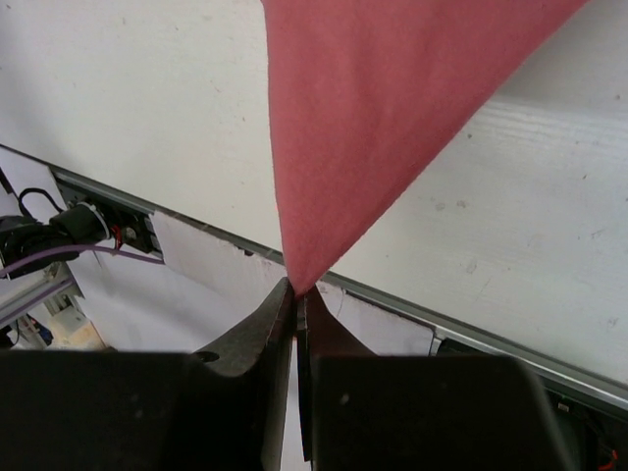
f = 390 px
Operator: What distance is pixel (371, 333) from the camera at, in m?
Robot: 0.383
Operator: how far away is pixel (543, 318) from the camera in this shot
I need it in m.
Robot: 0.276
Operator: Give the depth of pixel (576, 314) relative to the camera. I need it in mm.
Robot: 260
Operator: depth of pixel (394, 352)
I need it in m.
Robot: 0.381
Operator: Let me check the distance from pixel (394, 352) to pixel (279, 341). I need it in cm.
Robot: 32.1
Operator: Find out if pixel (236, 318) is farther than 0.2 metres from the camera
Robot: yes
